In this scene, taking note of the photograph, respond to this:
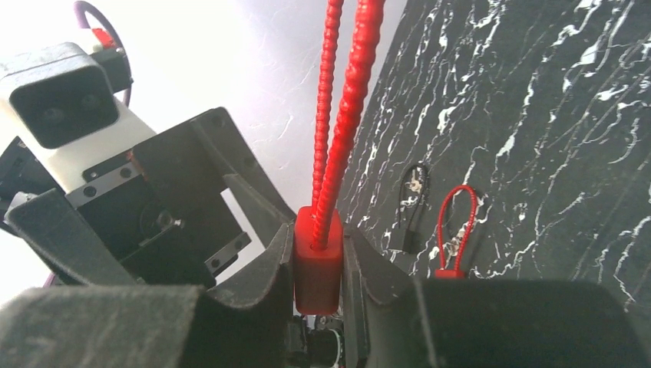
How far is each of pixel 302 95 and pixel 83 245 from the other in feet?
2.030

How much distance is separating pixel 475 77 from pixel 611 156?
0.208 m

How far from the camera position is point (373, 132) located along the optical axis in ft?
2.180

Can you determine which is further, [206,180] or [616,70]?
[616,70]

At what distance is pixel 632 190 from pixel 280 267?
1.001 feet

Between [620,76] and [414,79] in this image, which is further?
[414,79]

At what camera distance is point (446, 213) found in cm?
43.7

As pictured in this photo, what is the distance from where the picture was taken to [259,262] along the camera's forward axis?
0.321ft

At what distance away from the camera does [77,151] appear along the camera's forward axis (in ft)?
0.620

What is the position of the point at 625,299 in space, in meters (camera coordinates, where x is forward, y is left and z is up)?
(0.250, -0.227, -0.085)

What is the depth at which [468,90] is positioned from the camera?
45.1 centimetres

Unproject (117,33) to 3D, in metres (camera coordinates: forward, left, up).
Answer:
(0.578, 0.365, 0.271)

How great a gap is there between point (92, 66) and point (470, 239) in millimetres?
387

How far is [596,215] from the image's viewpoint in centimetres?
27.9

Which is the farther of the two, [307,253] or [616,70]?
[616,70]

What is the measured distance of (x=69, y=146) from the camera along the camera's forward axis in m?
0.189

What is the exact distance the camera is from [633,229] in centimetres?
25.5

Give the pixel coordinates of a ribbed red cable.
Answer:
(354, 100)
